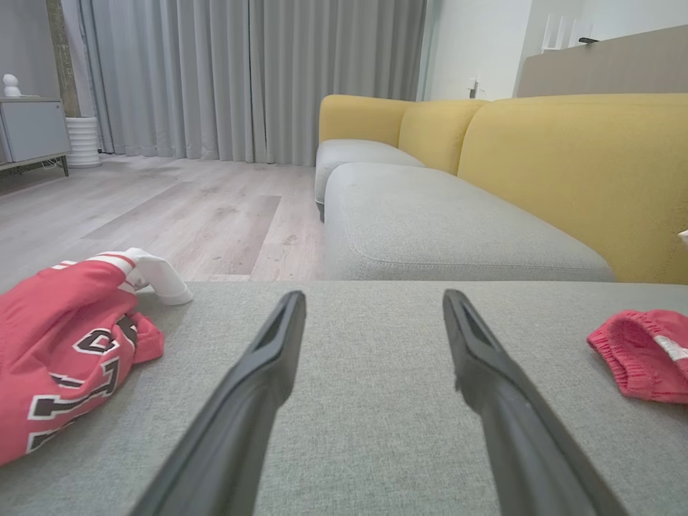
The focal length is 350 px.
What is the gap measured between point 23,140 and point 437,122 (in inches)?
91.66

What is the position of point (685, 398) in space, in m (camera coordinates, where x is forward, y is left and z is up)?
(0.224, -0.249, -0.102)

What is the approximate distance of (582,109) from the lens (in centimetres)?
88.6

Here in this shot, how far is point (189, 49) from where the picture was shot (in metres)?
3.197

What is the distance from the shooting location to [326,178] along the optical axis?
180.3 cm

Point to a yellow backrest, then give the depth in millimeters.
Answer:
[630, 165], 696 millimeters

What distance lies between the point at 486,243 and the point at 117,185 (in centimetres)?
244.8

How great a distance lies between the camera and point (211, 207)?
201.7 cm

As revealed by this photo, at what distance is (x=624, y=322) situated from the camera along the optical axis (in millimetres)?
260

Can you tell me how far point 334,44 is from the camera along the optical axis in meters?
3.259

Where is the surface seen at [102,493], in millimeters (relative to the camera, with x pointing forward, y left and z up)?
(180, 125, -122)

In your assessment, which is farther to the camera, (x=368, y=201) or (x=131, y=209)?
(x=131, y=209)

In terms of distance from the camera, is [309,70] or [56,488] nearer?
[56,488]

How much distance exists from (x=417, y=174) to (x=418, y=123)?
1.110m

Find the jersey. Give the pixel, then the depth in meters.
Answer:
[21, 359], 0.206 meters

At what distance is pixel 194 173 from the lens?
2.843 metres

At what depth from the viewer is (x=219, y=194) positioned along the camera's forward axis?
7.555 ft

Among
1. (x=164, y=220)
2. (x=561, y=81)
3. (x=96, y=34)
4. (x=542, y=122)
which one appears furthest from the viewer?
(x=96, y=34)

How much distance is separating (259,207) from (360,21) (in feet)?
7.371
